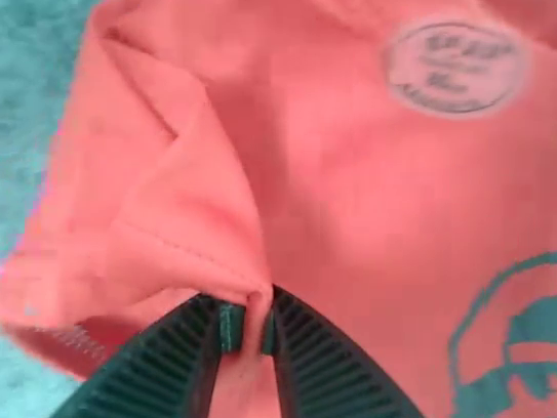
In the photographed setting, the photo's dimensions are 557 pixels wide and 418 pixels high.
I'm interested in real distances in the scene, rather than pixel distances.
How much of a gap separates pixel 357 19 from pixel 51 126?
93mm

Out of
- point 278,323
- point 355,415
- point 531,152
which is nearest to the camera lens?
point 355,415

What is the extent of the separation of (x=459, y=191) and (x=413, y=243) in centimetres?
2.1

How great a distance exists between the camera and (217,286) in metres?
0.12

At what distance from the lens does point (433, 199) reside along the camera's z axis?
0.14 m

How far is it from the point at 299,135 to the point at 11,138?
0.09m

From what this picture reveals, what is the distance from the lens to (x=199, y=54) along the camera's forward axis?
0.398 feet

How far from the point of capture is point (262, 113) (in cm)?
13.1

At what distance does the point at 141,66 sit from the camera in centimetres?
12.1

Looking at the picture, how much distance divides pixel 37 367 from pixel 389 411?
0.15 m

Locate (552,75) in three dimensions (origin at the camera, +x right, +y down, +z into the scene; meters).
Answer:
(0.074, -0.036, 0.125)

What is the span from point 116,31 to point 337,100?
61mm

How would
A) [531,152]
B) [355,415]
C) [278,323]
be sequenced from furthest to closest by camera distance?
[531,152] → [278,323] → [355,415]

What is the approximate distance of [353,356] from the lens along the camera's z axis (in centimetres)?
9.9

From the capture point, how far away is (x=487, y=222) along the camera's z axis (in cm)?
14.4

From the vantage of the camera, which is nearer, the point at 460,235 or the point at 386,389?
the point at 386,389

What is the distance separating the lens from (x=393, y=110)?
0.13 metres

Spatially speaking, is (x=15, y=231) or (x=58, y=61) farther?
(x=15, y=231)

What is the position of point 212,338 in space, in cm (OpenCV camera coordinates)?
(-1.6, 3.1, 10.9)

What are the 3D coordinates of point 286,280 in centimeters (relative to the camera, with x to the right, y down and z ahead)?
(0.3, 2.3, 15.0)

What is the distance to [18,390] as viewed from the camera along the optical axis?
184mm

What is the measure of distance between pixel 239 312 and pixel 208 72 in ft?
0.21

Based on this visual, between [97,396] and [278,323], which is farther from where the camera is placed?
[278,323]
